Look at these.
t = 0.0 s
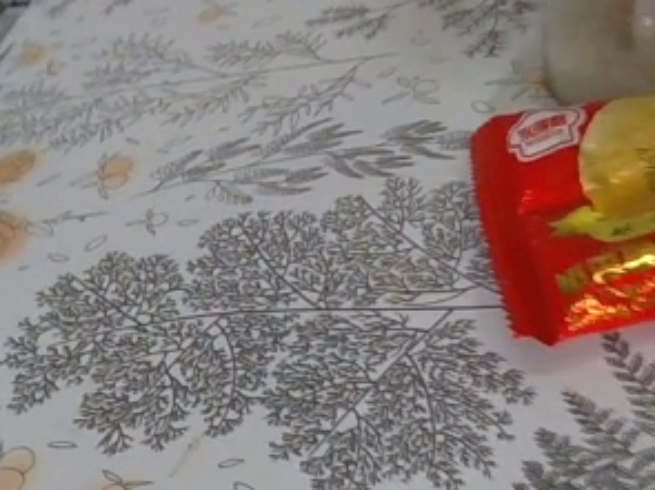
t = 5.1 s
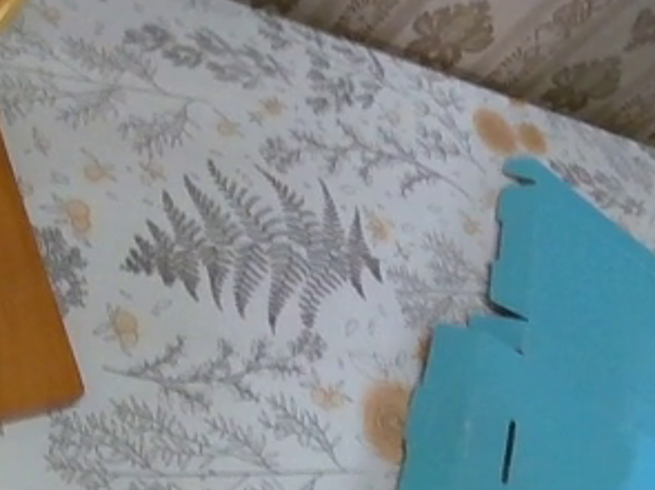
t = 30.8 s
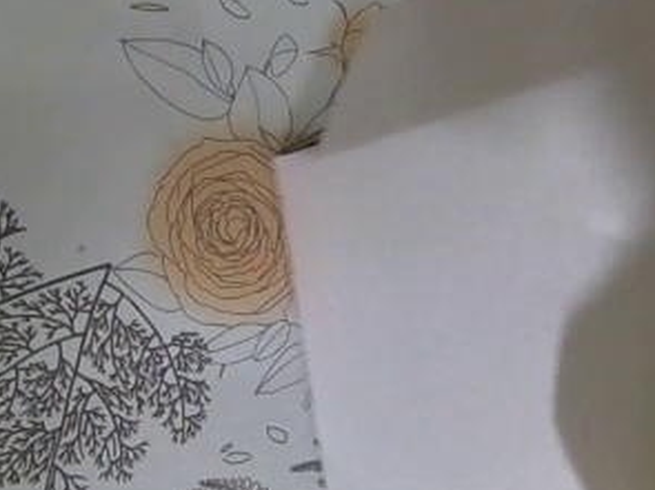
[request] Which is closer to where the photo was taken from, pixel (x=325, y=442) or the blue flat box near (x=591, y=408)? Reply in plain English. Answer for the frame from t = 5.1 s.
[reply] I'd say pixel (x=325, y=442).
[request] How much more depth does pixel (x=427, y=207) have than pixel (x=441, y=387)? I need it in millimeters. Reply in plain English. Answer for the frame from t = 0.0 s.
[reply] I'd say 46 mm.
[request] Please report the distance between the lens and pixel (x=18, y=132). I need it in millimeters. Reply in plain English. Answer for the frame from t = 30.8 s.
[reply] Depth: 169 mm.
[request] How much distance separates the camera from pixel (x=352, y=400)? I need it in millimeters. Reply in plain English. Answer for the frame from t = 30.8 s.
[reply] It's 180 mm away.
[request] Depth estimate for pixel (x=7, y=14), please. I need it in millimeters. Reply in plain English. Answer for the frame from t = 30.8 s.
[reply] 168 mm from the camera.
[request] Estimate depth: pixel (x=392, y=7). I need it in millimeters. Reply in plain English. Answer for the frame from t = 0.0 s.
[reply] 335 mm from the camera.
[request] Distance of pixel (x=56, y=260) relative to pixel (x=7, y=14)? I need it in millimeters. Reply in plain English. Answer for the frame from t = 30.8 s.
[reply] About 48 mm, straight-line.
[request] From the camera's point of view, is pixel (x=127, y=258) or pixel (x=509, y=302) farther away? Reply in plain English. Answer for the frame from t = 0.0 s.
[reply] The more distant is pixel (x=127, y=258).
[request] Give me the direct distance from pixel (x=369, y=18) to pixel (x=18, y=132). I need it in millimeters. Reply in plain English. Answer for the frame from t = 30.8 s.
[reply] Best guess: 86 mm.
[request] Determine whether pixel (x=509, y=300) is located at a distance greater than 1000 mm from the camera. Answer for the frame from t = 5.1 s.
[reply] No.
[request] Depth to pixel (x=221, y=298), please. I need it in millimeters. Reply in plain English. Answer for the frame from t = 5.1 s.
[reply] I'd say 435 mm.
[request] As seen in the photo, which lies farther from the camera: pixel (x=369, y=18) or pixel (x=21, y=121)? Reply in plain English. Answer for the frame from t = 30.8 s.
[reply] The farther one is pixel (x=369, y=18).
